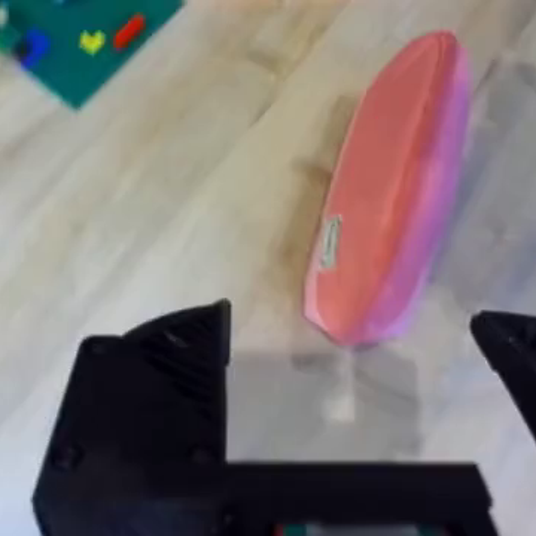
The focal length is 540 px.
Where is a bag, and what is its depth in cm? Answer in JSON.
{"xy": [392, 188], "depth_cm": 32.4}
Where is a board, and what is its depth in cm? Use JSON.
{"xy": [64, 36], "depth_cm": 44.5}
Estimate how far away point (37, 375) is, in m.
0.386
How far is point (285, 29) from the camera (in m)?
0.454
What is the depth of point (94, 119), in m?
0.432
